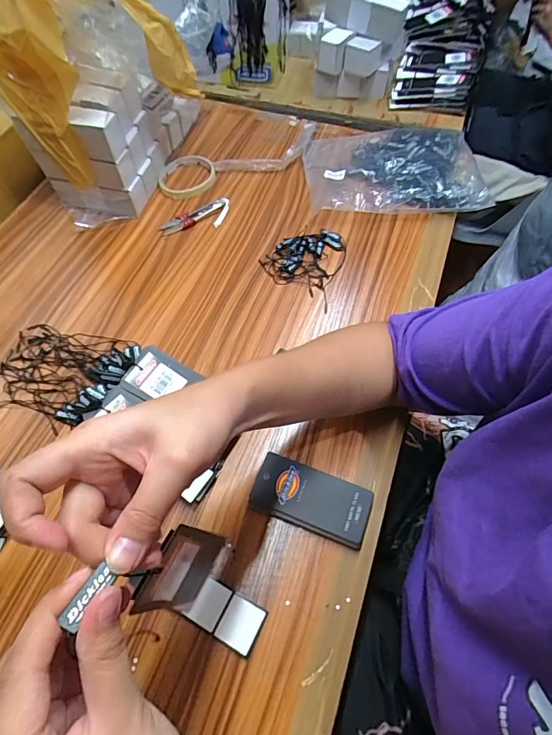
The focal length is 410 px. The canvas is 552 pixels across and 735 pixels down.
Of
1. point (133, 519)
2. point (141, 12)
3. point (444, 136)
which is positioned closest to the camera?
point (133, 519)

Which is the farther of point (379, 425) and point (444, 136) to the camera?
point (444, 136)

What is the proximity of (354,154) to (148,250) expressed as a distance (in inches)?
13.95

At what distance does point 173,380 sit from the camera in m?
0.410

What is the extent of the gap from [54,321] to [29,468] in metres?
0.381

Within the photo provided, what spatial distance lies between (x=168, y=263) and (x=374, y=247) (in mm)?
282

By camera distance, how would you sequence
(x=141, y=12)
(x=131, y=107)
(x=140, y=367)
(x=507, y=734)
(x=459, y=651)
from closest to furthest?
(x=507, y=734) → (x=459, y=651) → (x=140, y=367) → (x=141, y=12) → (x=131, y=107)

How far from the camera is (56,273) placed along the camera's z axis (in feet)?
1.764

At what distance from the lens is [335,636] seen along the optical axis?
1.107 feet

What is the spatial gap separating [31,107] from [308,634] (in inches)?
24.68

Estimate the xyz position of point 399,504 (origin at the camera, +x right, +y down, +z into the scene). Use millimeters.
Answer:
(143, 159, 471)

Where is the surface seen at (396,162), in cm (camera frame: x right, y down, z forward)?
(17.6, -29.9, 59.3)

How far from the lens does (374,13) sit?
0.613 metres

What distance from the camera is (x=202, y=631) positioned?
34.2cm

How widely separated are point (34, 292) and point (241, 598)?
17.49 inches

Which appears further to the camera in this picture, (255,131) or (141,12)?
(255,131)

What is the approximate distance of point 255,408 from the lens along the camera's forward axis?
0.843 ft

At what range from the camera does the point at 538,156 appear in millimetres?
1011

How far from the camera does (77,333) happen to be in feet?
1.614

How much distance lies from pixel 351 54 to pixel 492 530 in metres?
0.721

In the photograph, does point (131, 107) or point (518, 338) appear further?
point (131, 107)

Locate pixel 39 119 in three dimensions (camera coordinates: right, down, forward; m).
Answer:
(-0.282, -0.296, 0.484)

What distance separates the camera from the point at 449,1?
0.809m
